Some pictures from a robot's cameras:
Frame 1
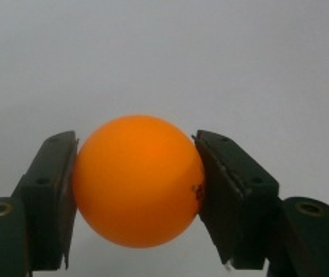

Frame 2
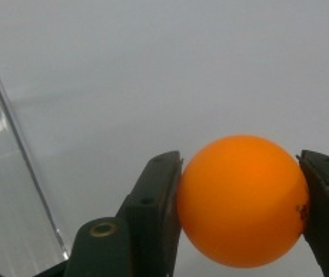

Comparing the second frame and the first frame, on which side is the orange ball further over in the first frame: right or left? left
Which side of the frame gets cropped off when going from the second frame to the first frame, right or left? left
